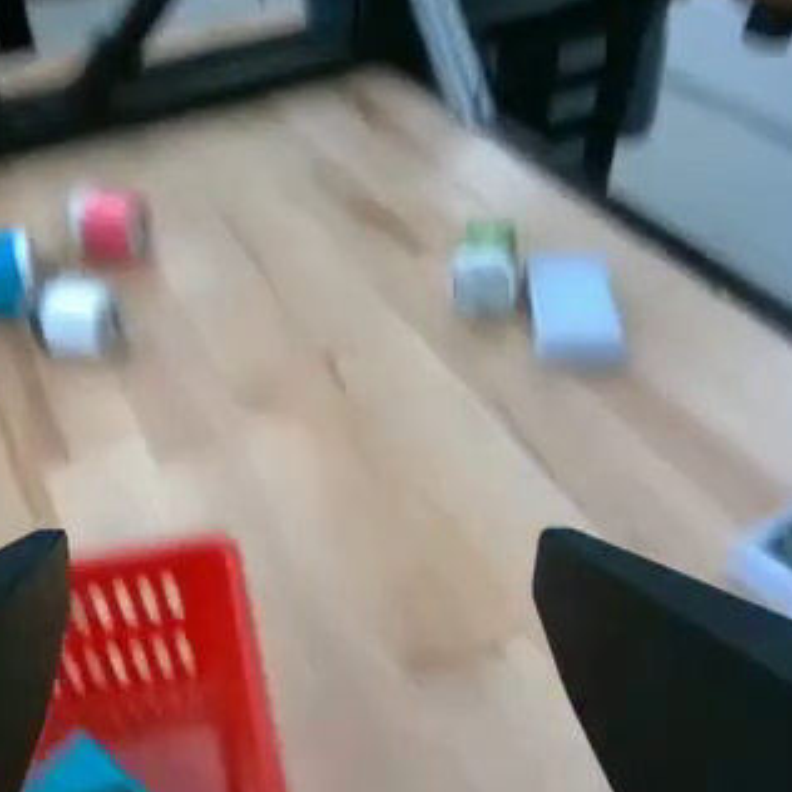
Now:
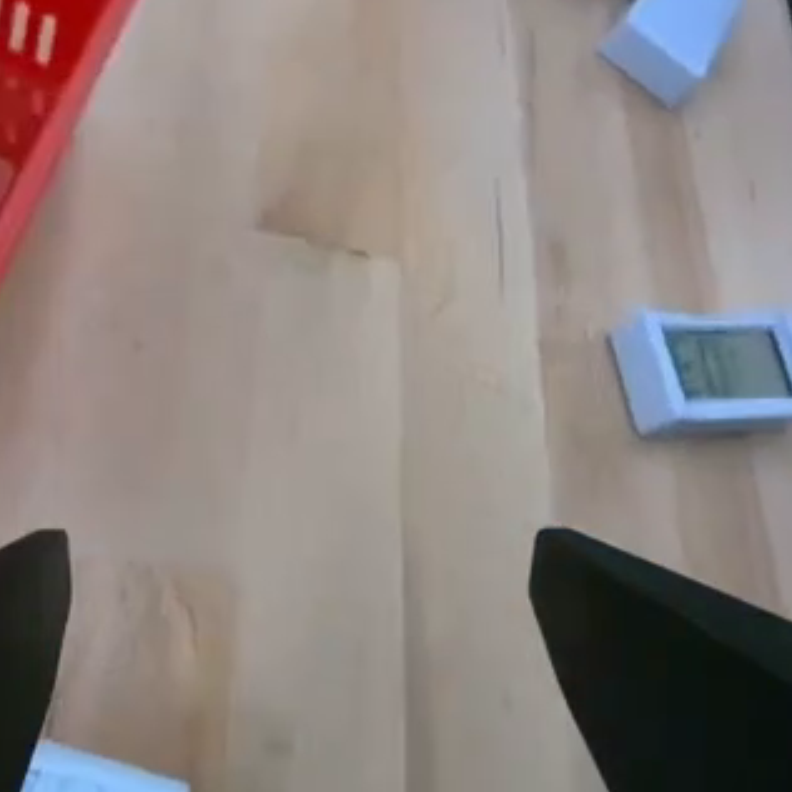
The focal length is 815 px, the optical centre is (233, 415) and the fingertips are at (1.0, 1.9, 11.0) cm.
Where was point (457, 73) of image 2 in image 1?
[457, 452]
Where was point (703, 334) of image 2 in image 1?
out of view
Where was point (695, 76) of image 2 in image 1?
[618, 335]
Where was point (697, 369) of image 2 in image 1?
out of view
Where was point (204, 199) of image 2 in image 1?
[358, 685]
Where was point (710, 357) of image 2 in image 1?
out of view
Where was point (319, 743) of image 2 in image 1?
out of view
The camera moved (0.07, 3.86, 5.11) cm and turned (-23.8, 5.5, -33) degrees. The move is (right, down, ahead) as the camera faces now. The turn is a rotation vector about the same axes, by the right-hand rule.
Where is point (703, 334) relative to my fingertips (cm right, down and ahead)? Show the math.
Match in image 1: out of view, so can't triangulate
Depth ≈ 24.1 cm
Right of the camera = (x - centre x) · depth / focal length = (703 - 233) · 24.1 / 815 = 13.9 cm
Down from the camera = (y - centre y) · depth / focal length = (334 - 415) · 24.1 / 815 = -2.4 cm
From the fingertips = (right, down, depth) - fingertips = (13.9, -2.4, 24.1) - (1.0, 1.9, 11.0) = (12.9, -4.3, 13.1) cm
Is that point where the fingertips would close? no
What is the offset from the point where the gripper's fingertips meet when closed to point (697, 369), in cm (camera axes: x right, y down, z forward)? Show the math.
Match in image 1: out of view, so can't triangulate
Depth ≈ 23.6 cm
Right of the camera ≈ 13.6 cm
Down from the camera ≈ -1.3 cm
From the fingertips = (right, down, depth) - fingertips = (13.6, -1.3, 23.6) - (1.0, 1.9, 11.0) = (12.6, -3.2, 12.6) cm
Is that point where the fingertips would close? no
